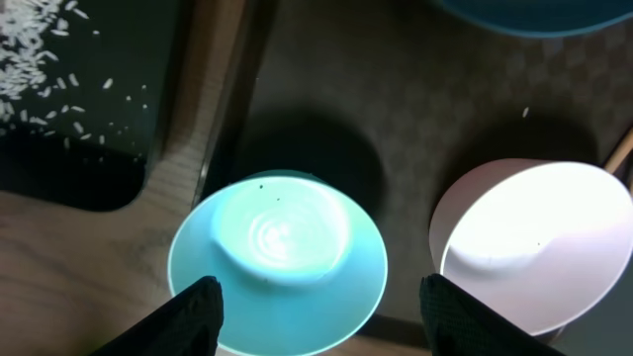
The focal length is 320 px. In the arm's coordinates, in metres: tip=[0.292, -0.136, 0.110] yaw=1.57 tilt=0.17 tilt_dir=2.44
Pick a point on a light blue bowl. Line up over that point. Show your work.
Light blue bowl: pixel (284, 320)
Going straight down, the gripper lands at: (297, 173)
Error right in the image: about -0.012 m
Error up in the image: about -0.097 m
Image right, in the arm's axes = (cos(yaw), sin(yaw)) = (cos(1.57), sin(1.57)) = (0.001, 1.000)
Image up, in the arm's axes = (-sin(yaw), cos(yaw)) = (-1.000, 0.001)
Move = error right * image right + error up * image up = -0.012 * (0.001, 1.000) + (-0.097) * (-1.000, 0.001) = (0.097, -0.012) m
Target = tip + move = (0.292, -0.136) + (0.097, -0.012) = (0.389, -0.148) m
Distance to move = sqrt(0.097^2 + (-0.012)^2) = 0.098 m
Lined up before moving (within 0.02 m)? 0.098 >= 0.02, so no
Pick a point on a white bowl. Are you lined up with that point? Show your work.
White bowl: pixel (530, 233)
Going straight down, the gripper lands at: (297, 173)
Error right in the image: about 0.165 m
Error up in the image: about -0.047 m
Image right, in the arm's axes = (cos(yaw), sin(yaw)) = (cos(1.57), sin(1.57)) = (0.001, 1.000)
Image up, in the arm's axes = (-sin(yaw), cos(yaw)) = (-1.000, 0.001)
Move = error right * image right + error up * image up = 0.165 * (0.001, 1.000) + (-0.047) * (-1.000, 0.001) = (0.047, 0.165) m
Target = tip + move = (0.292, -0.136) + (0.047, 0.165) = (0.339, 0.029) m
Distance to move = sqrt(0.047^2 + 0.165^2) = 0.172 m
Lined up (within 0.02 m)? 0.172 >= 0.02, so no
